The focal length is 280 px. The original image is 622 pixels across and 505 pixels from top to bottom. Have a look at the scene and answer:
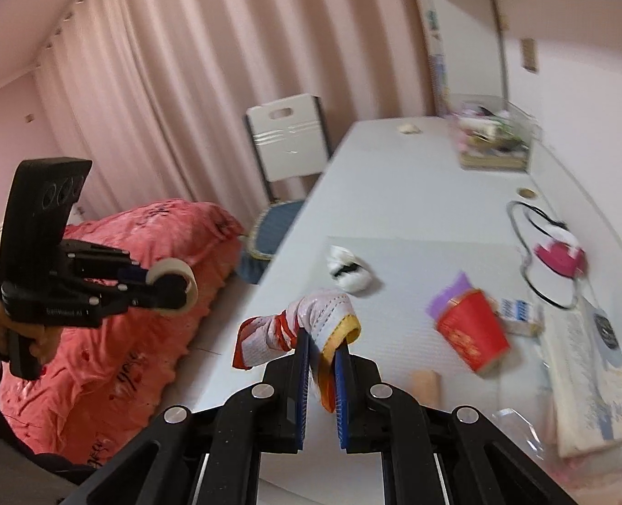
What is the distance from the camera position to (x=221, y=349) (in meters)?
1.273

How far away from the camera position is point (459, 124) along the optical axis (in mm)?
635

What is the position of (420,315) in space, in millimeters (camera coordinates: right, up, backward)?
(146, -83, -347)

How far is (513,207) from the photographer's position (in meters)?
0.466

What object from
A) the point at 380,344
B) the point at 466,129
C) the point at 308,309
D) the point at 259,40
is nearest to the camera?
the point at 308,309

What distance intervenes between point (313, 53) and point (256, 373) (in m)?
1.322

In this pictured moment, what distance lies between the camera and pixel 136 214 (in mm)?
1552

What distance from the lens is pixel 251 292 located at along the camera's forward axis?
154.2cm

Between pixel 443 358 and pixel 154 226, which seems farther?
pixel 154 226

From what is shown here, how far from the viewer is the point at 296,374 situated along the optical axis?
0.087 m

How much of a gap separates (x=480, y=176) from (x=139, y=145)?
82.70 inches

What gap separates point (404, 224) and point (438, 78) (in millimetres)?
823

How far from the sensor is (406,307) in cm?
36.3

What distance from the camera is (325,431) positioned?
0.260m

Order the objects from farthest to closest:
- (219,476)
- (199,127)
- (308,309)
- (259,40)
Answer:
(199,127), (259,40), (308,309), (219,476)

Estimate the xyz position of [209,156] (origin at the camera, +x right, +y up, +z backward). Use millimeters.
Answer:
(-632, 605, -1615)

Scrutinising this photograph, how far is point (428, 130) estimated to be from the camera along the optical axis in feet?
2.949

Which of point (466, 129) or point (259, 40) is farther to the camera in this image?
point (259, 40)

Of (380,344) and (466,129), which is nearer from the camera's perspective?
(380,344)

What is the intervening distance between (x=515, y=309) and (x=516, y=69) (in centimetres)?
72.1

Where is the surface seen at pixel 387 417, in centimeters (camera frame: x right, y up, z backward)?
(2.2, -4.7, -6.8)

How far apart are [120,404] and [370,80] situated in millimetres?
1788

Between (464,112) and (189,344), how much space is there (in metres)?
1.588
